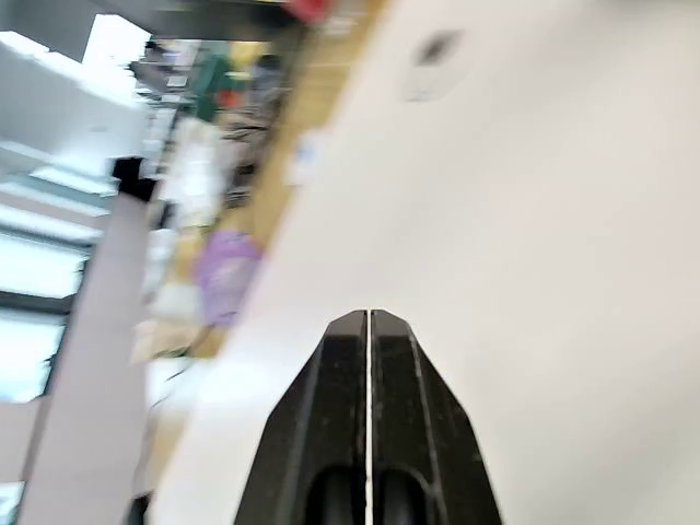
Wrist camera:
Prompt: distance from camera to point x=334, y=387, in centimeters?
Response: about 6.5 centimeters

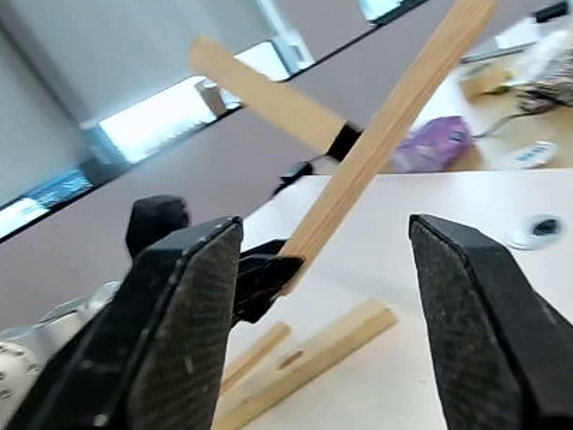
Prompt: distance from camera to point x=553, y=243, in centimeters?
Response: about 40.6 centimeters

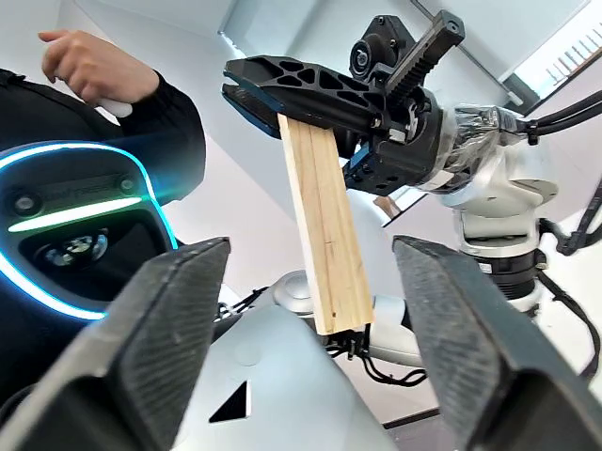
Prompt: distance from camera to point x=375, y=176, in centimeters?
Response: about 18.6 centimeters

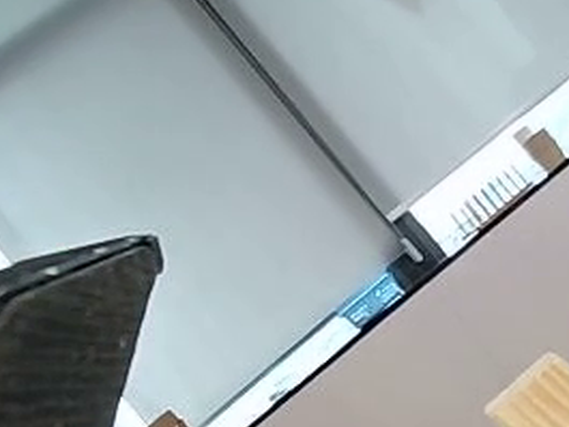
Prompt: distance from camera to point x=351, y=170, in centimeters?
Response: about 229.3 centimeters

